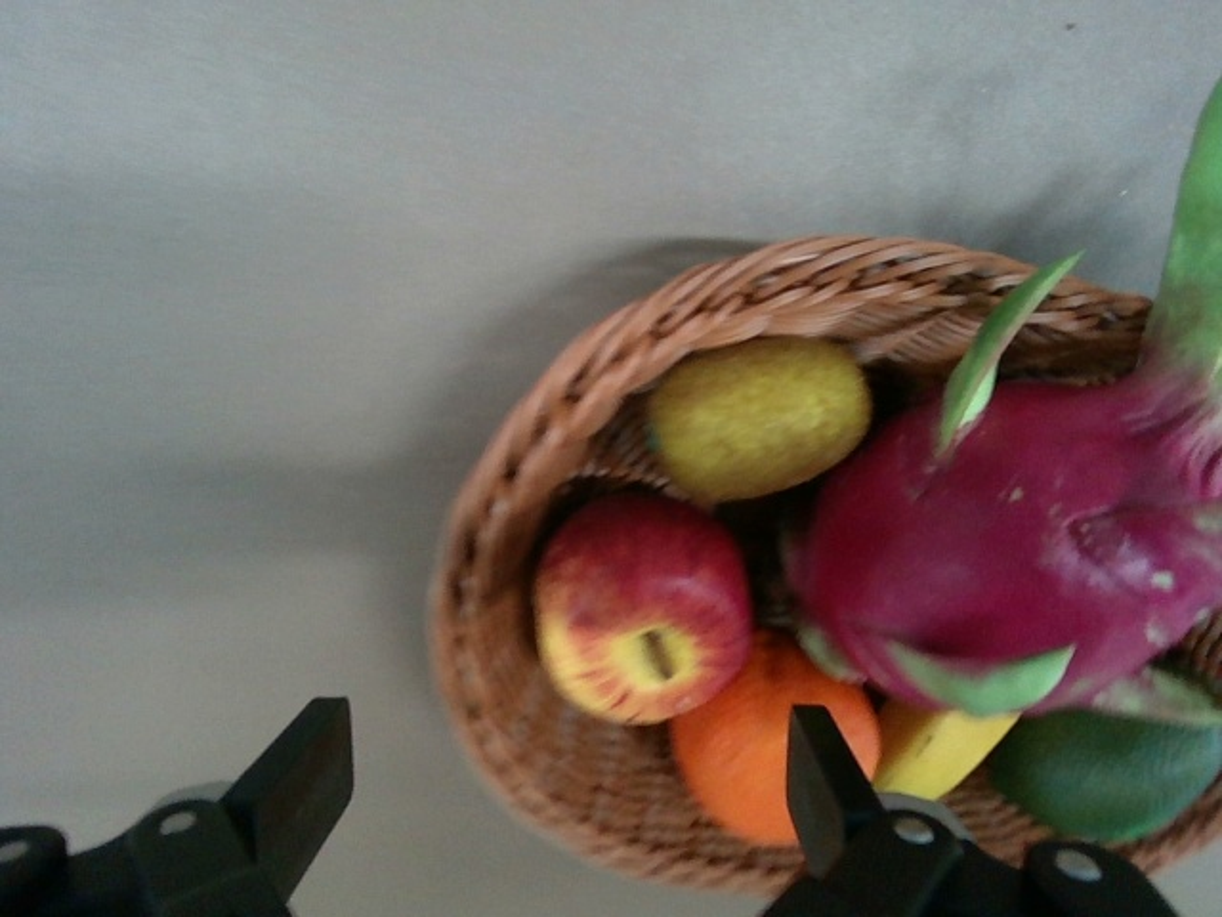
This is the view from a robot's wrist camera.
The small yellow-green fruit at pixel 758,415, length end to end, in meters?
About 0.066 m
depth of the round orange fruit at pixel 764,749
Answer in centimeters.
About 24.2 cm
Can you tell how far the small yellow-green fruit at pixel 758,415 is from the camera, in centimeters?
About 20.6 cm
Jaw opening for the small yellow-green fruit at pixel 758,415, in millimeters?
About 44 mm
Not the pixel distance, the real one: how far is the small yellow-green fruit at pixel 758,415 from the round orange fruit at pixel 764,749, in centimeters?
About 11.4 cm
